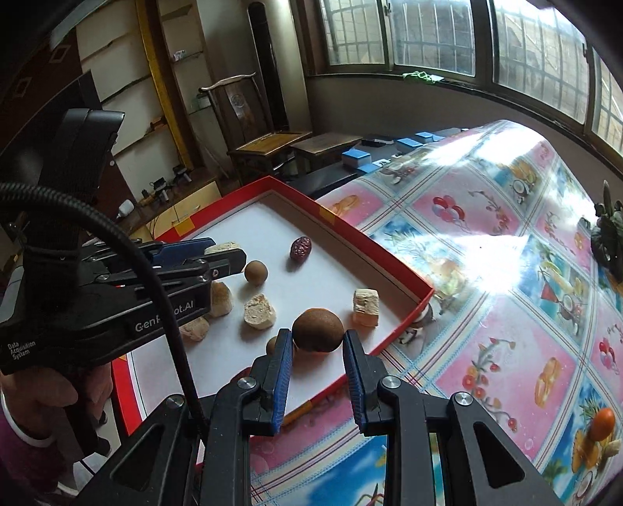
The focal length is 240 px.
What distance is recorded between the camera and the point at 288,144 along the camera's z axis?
1267 mm

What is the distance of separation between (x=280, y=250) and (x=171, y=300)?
0.538 feet

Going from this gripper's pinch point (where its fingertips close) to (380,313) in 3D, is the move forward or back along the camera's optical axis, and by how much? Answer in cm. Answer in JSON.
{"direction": "forward", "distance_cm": 6.3}

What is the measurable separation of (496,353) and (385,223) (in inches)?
7.28

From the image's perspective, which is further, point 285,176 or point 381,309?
point 285,176

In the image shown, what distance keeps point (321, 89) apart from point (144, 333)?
6.532 ft

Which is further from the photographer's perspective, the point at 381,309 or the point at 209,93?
the point at 209,93

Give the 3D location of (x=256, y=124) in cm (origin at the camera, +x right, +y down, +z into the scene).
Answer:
(-40.5, -107.6, 141.2)

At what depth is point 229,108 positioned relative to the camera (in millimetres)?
1213

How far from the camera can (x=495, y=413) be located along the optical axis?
0.12m

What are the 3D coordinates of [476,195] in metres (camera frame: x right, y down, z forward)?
(0.221, -0.110, 0.257)

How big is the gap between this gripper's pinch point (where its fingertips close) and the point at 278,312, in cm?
7.8

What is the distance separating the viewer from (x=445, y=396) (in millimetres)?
144

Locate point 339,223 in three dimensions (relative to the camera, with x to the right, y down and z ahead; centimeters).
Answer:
(2.6, -5.4, 23.5)

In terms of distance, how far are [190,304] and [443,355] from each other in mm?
180

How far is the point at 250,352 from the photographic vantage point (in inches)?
7.07

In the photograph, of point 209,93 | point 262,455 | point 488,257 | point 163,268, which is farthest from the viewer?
point 209,93

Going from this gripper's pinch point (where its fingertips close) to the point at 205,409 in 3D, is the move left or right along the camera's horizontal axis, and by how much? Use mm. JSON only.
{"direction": "left", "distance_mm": 37}

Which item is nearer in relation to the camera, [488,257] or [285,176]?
[488,257]

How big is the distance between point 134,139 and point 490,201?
2.08m

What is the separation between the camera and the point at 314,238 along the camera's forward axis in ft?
0.83

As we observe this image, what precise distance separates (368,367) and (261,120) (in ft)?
5.98

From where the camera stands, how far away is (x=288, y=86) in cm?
132.2

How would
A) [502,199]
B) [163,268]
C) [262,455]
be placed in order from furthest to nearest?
[502,199], [262,455], [163,268]

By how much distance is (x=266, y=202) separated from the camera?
31.3cm

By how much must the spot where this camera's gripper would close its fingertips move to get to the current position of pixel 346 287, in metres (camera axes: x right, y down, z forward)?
(0.028, -0.028, 0.082)

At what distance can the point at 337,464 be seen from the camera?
0.13 metres
